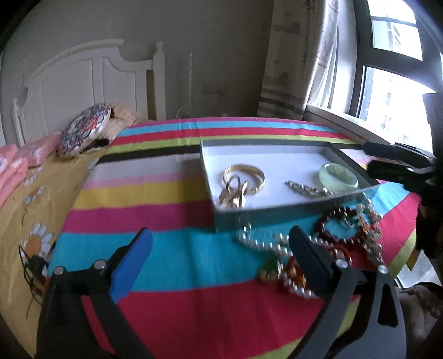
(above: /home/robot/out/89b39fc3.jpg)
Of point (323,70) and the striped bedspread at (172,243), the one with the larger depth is point (323,70).
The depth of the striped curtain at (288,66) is 76 cm.
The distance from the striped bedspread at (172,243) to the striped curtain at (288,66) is 104 cm.
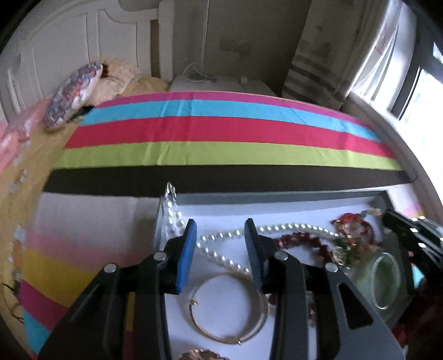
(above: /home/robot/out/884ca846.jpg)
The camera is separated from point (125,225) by 14 cm.
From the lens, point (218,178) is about 19 cm away.
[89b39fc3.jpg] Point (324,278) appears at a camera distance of 6 cm.
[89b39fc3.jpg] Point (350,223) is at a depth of 17 cm.
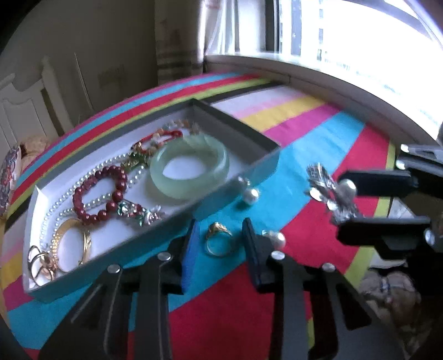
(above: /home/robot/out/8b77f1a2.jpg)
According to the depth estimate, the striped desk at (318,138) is 21 cm from the camera.
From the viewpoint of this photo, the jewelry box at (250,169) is 13 cm away.
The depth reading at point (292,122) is 24 cm.
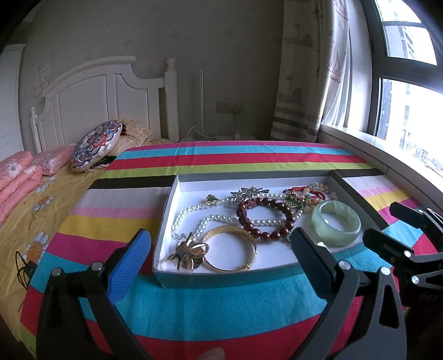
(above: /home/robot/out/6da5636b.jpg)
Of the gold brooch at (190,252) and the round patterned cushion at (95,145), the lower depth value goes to the gold brooch.
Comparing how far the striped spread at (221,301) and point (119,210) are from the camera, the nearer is the striped spread at (221,301).
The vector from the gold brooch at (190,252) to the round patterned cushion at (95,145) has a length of 80 cm.
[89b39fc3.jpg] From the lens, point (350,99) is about 76 cm away.
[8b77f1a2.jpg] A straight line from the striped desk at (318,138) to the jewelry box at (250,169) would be 15 cm long.
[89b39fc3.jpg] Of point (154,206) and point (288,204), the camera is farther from point (154,206).
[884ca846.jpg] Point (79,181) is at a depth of 16 cm.
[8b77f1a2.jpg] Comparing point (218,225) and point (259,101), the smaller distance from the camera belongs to point (218,225).
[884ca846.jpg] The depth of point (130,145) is 21 cm.
